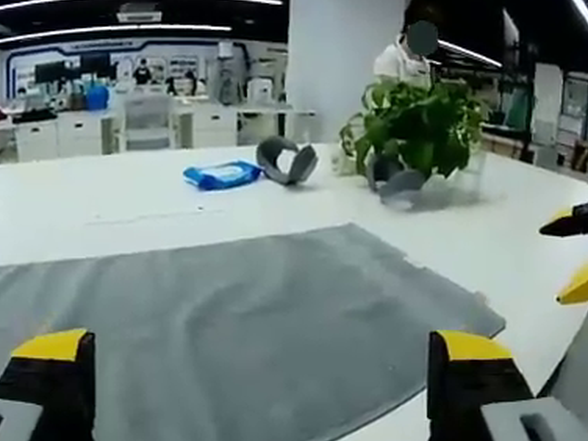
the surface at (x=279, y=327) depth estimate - 0.33 m
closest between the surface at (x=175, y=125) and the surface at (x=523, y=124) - the surface at (x=523, y=124)
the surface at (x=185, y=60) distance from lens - 5.57 m
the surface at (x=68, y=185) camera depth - 0.69 m
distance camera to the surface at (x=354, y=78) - 3.28 m
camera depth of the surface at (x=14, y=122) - 1.98 m
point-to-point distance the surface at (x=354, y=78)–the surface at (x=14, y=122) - 3.39 m
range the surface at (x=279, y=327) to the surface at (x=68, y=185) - 0.68 m
